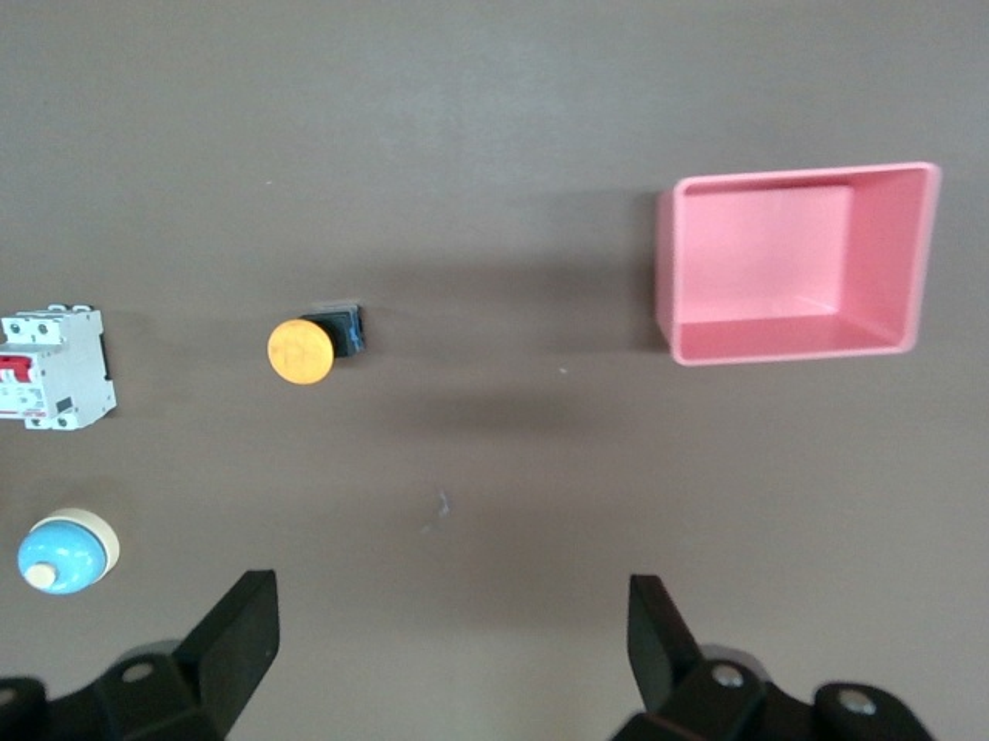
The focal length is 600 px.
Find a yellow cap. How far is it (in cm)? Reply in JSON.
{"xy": [300, 348], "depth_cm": 34.8}
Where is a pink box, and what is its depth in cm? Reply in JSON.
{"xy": [798, 263], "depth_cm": 41.0}
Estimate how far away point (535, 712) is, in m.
0.524
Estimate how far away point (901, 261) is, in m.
0.354
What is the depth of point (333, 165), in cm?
39.3
